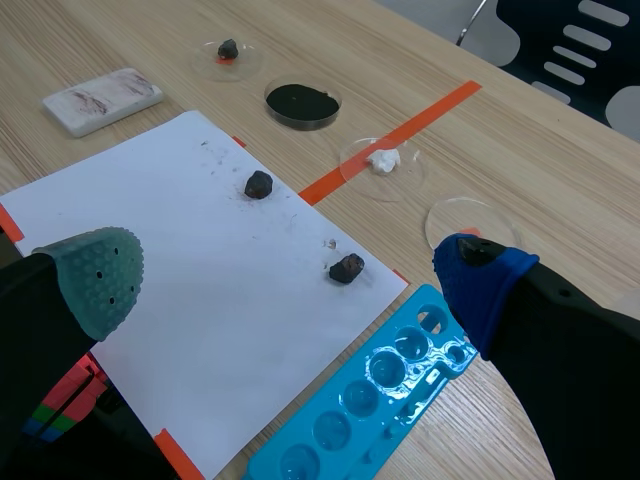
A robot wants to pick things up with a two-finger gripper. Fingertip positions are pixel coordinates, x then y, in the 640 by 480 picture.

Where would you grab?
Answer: [[235, 188], [284, 188]]

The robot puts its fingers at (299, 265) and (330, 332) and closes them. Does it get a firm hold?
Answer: No

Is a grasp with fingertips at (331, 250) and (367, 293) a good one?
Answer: Yes

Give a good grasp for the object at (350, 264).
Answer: [[337, 254], [356, 294]]

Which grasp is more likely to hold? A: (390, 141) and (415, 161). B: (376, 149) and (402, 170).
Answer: B

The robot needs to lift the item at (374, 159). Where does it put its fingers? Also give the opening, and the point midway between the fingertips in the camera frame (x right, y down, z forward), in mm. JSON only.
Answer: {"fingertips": [[357, 155], [407, 171]], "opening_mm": 54, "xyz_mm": [58, -77, 408]}

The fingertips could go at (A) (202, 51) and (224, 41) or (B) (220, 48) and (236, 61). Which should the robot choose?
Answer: B

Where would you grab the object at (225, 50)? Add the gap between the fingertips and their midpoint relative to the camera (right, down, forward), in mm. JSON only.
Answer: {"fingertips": [[215, 44], [243, 65]], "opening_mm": 59, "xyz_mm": [-122, -230, 488]}

